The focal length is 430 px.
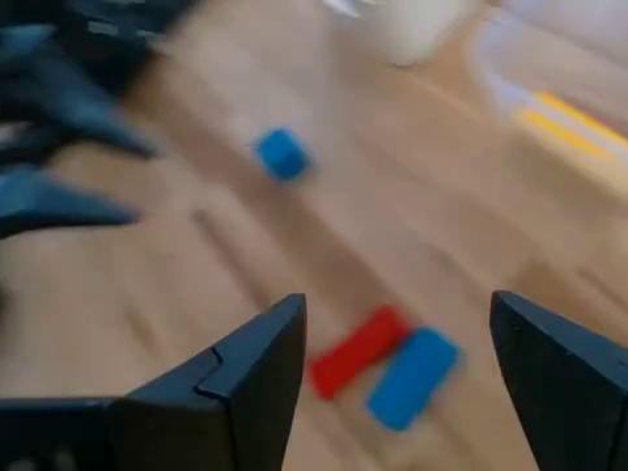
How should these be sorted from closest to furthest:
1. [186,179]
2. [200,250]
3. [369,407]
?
[369,407] < [200,250] < [186,179]

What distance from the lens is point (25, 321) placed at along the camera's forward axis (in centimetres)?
46.6

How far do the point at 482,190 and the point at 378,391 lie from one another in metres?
0.155

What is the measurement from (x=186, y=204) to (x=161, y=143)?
90mm

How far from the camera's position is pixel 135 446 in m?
0.041

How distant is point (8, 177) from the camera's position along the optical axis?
0.263 m

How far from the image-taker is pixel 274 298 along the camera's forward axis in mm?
341

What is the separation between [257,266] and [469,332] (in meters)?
0.178

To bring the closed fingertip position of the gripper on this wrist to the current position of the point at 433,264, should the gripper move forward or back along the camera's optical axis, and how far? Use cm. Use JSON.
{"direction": "forward", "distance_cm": 18.3}

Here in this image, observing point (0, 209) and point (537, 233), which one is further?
point (537, 233)

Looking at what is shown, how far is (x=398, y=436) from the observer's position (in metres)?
0.266

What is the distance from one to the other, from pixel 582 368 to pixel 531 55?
31.5 centimetres

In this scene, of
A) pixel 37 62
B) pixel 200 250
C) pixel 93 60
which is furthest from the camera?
pixel 93 60

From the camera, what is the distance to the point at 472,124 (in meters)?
0.310

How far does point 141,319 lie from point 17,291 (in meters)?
0.189

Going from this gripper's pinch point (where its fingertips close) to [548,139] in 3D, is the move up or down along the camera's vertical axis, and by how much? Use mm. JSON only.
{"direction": "up", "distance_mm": 83}

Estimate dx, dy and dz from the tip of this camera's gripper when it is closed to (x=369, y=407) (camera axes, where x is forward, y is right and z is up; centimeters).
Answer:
(14.7, 1.1, -8.6)

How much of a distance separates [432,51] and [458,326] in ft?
0.749

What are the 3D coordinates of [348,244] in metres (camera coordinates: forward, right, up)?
(0.326, 0.028, -0.007)

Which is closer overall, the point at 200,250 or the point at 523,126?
the point at 523,126

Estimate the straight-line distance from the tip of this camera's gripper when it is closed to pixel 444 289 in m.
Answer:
0.188

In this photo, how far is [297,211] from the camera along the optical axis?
1.173 feet

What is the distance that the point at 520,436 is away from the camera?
235 millimetres

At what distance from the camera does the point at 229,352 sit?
0.243 ft

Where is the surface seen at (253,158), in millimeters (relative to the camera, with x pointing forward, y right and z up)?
(398, -55, 70)

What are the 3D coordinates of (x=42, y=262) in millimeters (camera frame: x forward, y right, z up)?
(486, -290, -29)

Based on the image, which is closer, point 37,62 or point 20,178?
point 37,62
